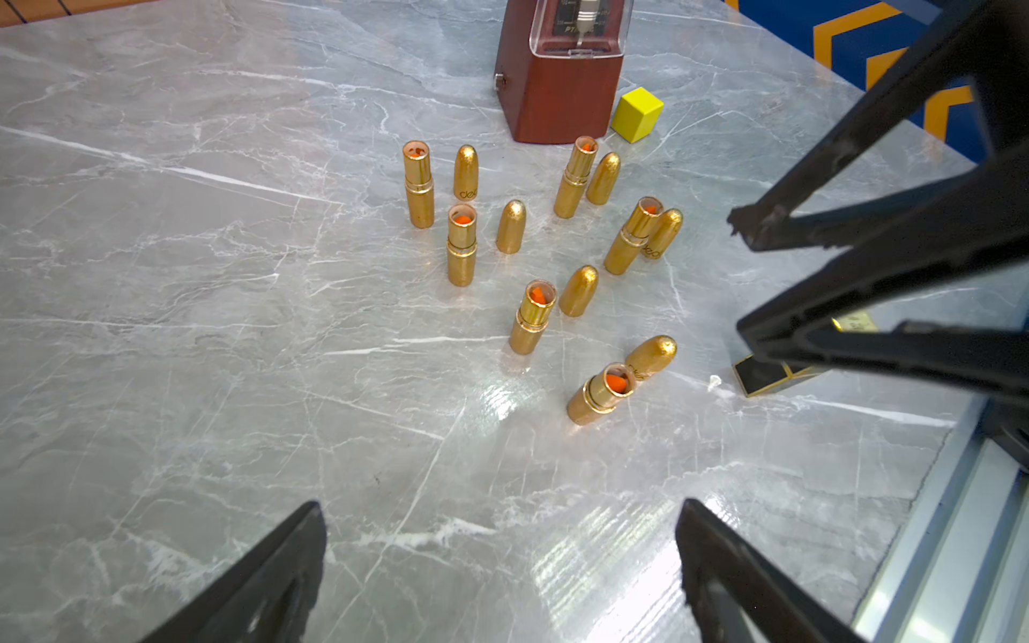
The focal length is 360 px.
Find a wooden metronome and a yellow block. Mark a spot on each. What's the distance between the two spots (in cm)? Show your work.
Wooden metronome: at (563, 38), depth ≈ 27.7 cm
Yellow block: at (638, 112), depth ≈ 32.6 cm
Offset across the image ≈ 8.1 cm
Depth offset = 32.6 - 27.7 = 4.9 cm
Straight-line distance = √(offset across the image² + depth offset²) = √(8.1² + 4.9²) = 9.5 cm
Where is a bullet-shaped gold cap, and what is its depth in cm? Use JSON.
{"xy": [580, 289], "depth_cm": 23.0}
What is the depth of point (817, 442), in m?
0.233
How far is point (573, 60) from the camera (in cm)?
28.1
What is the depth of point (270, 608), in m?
0.074
